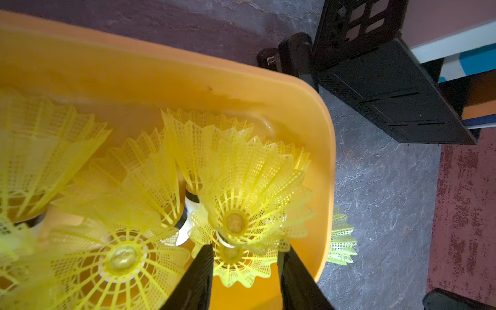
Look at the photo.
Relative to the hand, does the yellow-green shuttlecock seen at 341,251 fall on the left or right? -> right
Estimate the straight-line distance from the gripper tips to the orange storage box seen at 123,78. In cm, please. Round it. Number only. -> 11
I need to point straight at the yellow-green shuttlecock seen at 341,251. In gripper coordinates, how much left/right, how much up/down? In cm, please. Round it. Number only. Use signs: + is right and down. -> [10, 8]
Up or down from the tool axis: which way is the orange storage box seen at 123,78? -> up
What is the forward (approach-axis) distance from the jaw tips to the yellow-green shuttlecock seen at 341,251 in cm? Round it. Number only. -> 6
